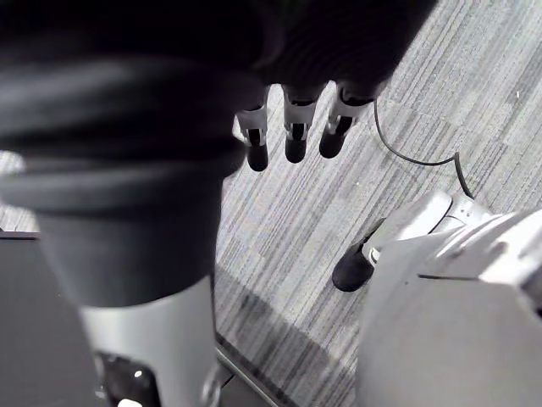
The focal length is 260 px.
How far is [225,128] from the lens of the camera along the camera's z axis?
0.060m

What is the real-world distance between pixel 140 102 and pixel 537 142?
0.808 meters

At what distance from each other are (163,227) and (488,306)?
0.115 m

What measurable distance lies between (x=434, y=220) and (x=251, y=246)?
0.479 metres

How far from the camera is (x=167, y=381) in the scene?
0.074m

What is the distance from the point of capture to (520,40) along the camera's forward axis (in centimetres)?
56.3

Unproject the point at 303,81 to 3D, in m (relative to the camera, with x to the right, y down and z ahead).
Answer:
(0.012, -0.038, 0.075)

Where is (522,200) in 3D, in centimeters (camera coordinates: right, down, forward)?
(56.2, -2.8, 55.1)

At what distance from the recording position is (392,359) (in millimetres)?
121

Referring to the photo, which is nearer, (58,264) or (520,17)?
(58,264)

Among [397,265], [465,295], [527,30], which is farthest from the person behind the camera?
[527,30]

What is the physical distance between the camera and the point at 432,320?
114mm

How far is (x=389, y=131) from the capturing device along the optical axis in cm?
63.6

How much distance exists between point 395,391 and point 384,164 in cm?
60.9

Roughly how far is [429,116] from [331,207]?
1.030 ft

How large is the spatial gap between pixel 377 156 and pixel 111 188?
2.225 ft

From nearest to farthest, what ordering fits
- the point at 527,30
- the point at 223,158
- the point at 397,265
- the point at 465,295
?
the point at 223,158 → the point at 465,295 → the point at 397,265 → the point at 527,30

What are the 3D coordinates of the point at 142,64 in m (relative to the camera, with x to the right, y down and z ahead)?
(-0.021, -0.026, 0.045)

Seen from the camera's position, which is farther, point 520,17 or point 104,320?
point 520,17

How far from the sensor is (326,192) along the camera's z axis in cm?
66.5

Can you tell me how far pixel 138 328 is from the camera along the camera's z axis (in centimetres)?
6.8

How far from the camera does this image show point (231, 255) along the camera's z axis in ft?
2.379

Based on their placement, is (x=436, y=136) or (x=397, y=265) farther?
(x=436, y=136)
